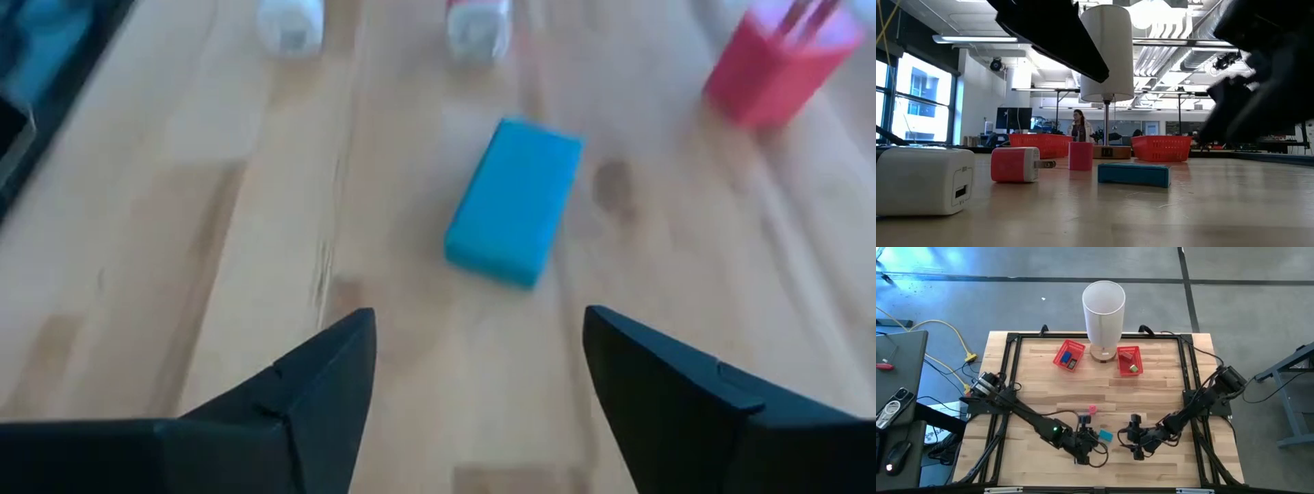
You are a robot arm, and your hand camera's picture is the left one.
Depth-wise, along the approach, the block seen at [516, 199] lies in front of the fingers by 59 mm.
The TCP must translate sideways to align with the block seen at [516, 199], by 14 mm to the right.
